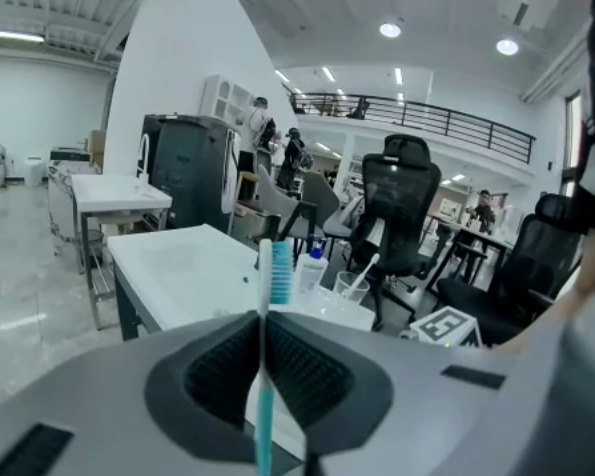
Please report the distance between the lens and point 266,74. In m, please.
It's roughly 2.939 m from the lens.

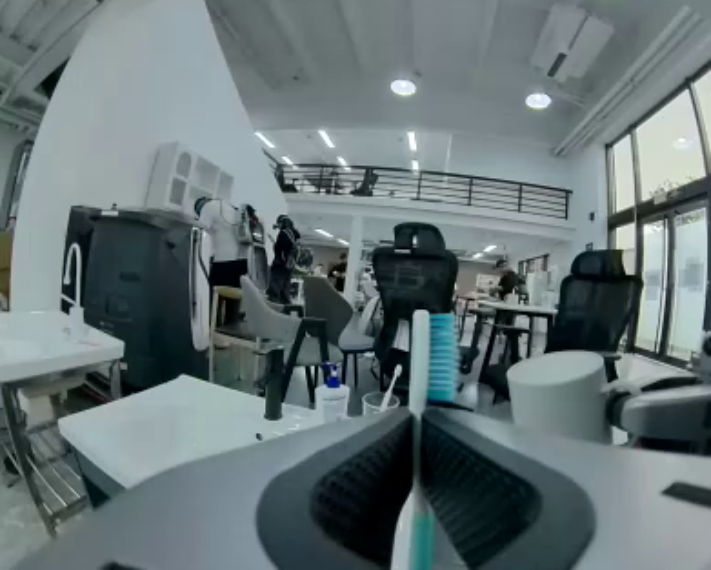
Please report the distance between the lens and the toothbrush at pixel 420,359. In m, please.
It's roughly 0.102 m from the lens.

